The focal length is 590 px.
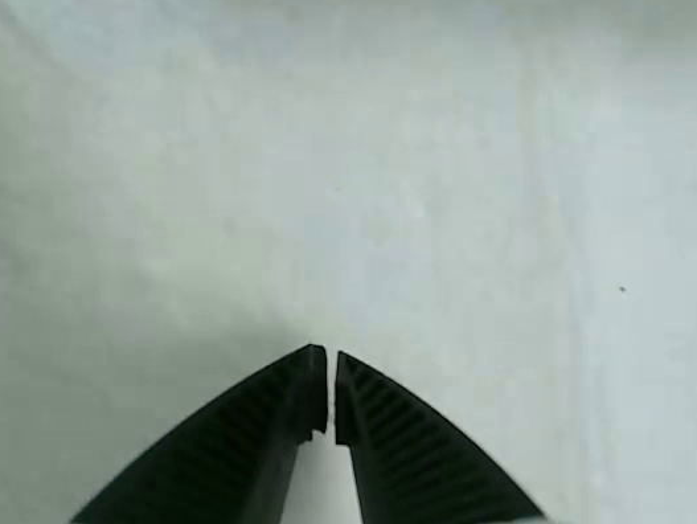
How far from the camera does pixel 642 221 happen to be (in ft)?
0.471

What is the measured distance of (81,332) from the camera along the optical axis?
0.138 m

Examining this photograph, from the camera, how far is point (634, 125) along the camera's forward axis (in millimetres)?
147

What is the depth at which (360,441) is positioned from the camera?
0.101m

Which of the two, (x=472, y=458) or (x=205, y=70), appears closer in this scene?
(x=472, y=458)

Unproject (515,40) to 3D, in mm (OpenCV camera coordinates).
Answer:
(41, -55, 149)

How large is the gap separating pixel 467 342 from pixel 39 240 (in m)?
0.102

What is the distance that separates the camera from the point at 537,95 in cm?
14.7

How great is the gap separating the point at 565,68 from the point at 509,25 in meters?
0.017

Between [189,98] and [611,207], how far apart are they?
10.5 centimetres

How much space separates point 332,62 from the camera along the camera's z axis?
148 millimetres

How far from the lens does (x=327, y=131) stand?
0.145 metres

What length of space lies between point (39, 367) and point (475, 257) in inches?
4.08

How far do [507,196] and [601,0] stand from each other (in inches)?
2.20

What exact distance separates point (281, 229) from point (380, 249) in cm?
2.4

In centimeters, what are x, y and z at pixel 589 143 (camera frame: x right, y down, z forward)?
(5.9, -2.9, 14.6)

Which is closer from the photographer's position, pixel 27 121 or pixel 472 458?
pixel 472 458

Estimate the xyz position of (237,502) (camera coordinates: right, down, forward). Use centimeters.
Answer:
(-1.6, 3.5, 8.5)

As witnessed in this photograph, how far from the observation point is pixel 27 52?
14.6cm

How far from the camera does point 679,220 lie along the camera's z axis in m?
0.144

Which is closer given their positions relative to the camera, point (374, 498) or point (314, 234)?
point (374, 498)
